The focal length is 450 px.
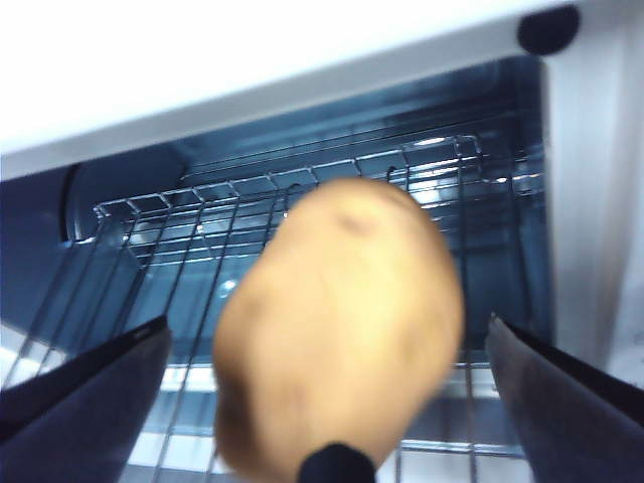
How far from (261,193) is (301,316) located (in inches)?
9.38

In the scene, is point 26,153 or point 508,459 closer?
point 26,153

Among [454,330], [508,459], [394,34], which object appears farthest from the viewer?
[508,459]

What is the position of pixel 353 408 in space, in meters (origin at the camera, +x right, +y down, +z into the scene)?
(0.005, 0.036, 0.096)

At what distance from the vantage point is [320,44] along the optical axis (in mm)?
66

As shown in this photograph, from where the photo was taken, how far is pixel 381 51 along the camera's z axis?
0.213ft

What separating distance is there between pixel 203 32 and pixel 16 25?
0.120 ft

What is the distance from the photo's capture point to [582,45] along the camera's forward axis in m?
0.063

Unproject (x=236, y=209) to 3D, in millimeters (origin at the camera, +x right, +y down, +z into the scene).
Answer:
(-67, -22, 325)

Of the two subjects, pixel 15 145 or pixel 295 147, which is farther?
pixel 295 147

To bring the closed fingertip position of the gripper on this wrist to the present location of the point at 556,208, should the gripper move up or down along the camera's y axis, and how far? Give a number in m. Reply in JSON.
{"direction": "up", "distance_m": 0.032}

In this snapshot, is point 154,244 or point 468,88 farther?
point 154,244

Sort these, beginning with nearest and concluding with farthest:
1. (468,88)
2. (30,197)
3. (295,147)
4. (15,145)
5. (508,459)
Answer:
(15,145) → (508,459) → (30,197) → (468,88) → (295,147)

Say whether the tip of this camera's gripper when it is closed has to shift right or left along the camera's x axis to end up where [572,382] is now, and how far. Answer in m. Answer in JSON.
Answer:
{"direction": "right", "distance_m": 0.049}

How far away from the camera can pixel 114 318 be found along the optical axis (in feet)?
0.973

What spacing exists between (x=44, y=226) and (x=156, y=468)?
0.501ft

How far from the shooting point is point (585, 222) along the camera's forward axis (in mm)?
91

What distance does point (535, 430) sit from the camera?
0.321ft

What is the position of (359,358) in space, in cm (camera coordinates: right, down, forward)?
(0.6, 2.6, 9.9)

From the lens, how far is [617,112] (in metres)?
0.069

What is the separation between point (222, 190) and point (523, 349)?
28.0 cm

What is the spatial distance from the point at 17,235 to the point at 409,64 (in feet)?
0.854

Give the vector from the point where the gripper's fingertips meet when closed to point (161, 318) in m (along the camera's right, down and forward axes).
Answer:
(-0.073, 0.008, 0.064)

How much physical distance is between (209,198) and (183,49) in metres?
0.285

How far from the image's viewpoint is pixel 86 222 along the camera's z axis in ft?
0.947

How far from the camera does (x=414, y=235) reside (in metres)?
0.112

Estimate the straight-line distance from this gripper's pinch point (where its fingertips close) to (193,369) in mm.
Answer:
142
